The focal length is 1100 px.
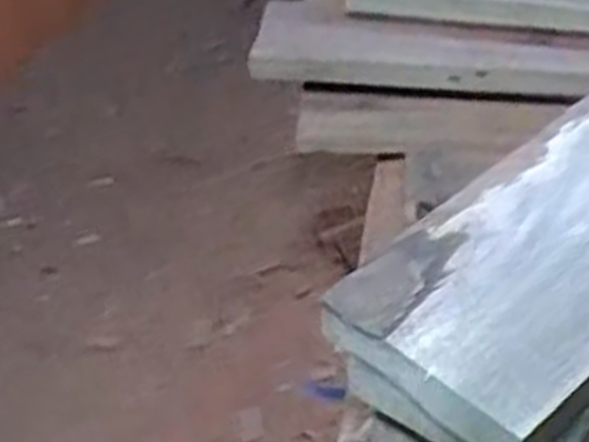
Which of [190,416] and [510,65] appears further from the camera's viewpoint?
[190,416]

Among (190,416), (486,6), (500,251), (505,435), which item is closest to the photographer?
(505,435)

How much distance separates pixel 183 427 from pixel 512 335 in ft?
4.610

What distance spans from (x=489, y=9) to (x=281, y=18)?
8.82 inches

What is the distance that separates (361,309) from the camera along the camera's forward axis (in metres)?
0.614

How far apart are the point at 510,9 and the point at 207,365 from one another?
3.845 feet

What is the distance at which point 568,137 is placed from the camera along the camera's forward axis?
0.738m

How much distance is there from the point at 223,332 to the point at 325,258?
0.263 metres

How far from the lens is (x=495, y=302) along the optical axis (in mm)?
622

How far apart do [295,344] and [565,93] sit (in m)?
1.023

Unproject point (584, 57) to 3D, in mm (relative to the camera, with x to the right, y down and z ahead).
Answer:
(287, -162, 1070)

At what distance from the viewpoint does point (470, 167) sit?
43.36 inches

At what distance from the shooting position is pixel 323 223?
91.90 inches

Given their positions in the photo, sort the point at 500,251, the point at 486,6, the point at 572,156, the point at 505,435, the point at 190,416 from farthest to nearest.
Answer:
the point at 190,416 → the point at 486,6 → the point at 572,156 → the point at 500,251 → the point at 505,435

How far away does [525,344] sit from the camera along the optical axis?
1.964 ft

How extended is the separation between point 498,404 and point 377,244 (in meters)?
0.505

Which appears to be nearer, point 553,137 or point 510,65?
point 553,137

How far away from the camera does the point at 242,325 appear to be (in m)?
2.116

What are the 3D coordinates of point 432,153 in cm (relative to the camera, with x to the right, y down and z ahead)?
(13.9, -6.8, 110.0)

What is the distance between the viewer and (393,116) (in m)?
1.099

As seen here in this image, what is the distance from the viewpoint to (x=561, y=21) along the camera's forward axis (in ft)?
3.482

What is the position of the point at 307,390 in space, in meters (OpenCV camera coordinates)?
(0.024, 0.300, 1.939)

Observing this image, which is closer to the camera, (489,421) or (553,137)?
(489,421)
